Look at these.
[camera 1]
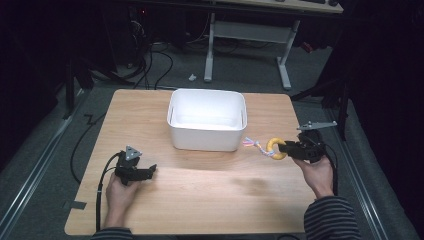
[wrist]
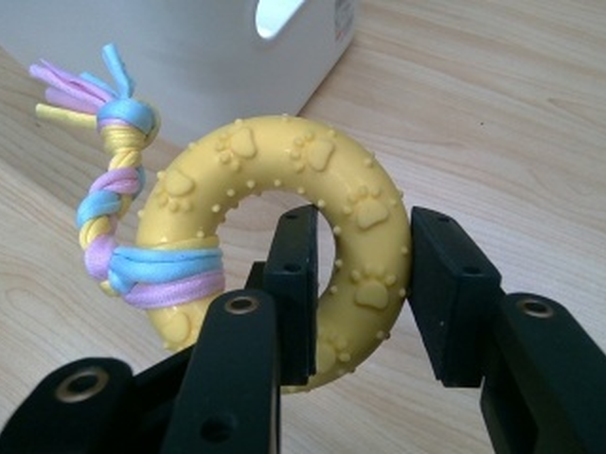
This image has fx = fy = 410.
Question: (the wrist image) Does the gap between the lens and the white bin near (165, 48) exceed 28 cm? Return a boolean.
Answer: False

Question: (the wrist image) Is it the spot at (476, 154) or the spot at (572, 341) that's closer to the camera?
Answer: The nearer one is the spot at (572, 341).

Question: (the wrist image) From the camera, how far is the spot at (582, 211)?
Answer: Approximately 24.2 cm.

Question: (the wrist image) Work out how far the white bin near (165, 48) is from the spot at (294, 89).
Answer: Close to 8.8 cm.

